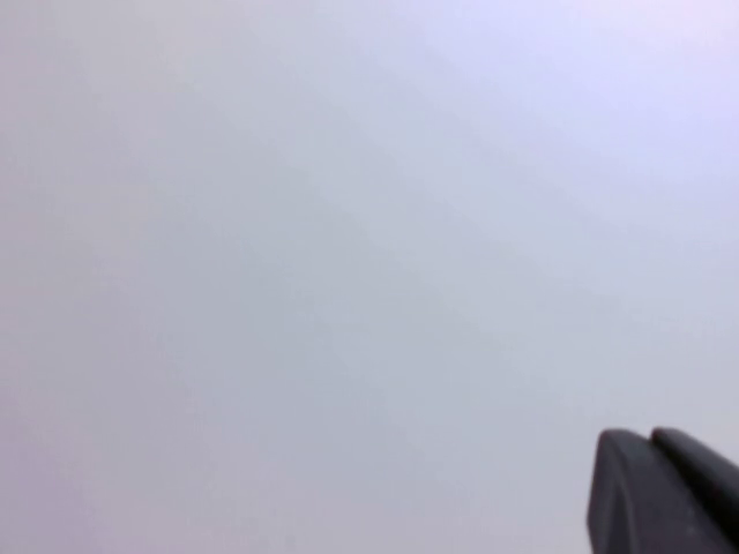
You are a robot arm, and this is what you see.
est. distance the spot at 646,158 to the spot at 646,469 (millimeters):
375
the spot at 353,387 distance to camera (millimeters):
404
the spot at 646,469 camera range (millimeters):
96
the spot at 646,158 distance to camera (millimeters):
430
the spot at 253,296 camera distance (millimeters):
403
